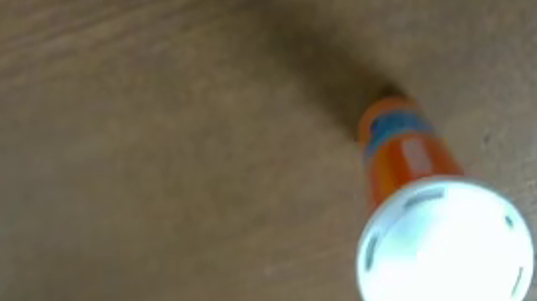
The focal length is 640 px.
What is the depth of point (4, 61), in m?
0.245
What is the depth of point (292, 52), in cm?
24.5
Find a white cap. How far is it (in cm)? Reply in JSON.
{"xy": [443, 244], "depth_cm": 12.2}
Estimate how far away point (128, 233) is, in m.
0.265
